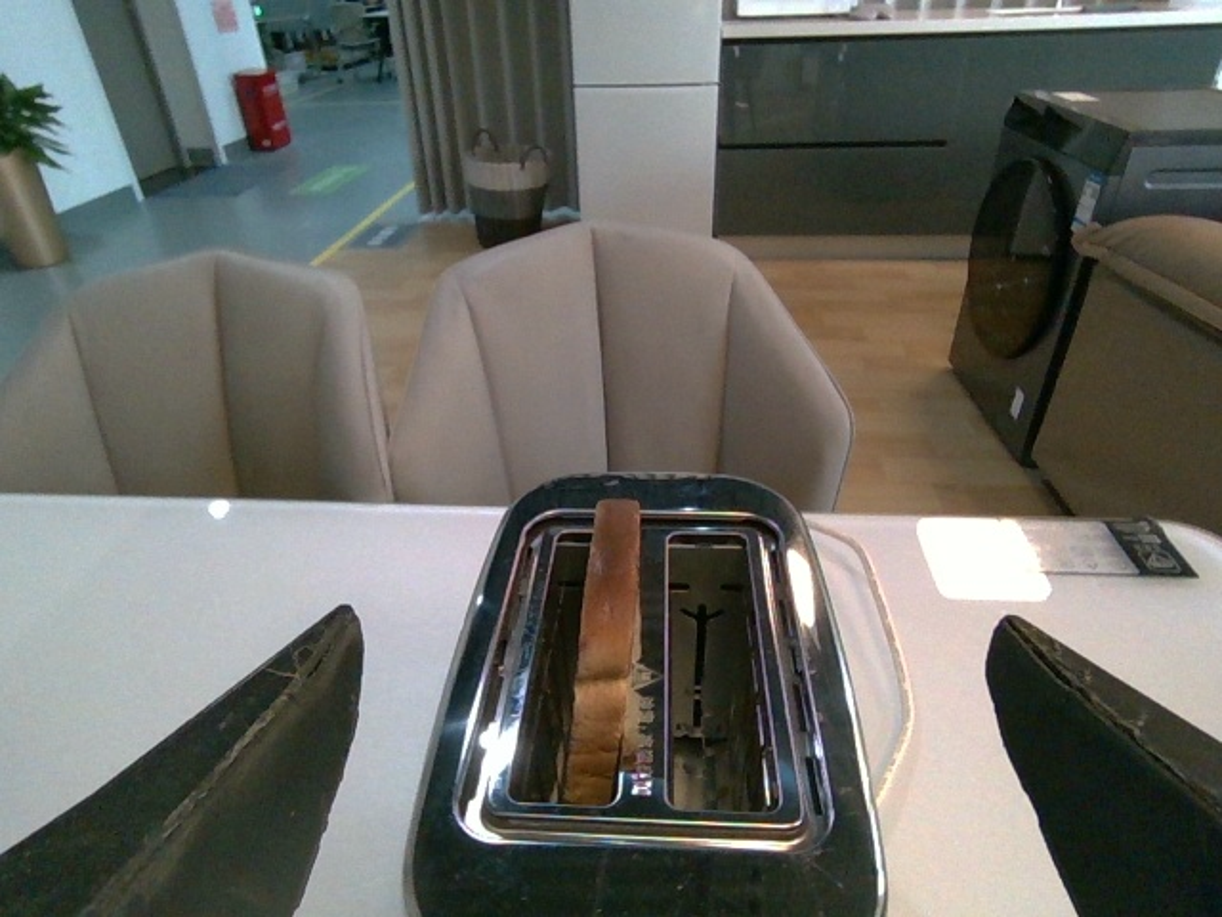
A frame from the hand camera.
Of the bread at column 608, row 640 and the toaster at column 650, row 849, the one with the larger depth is the bread.
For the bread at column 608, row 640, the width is 19 millimetres.
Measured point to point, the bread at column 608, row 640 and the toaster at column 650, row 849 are 68 millimetres apart.
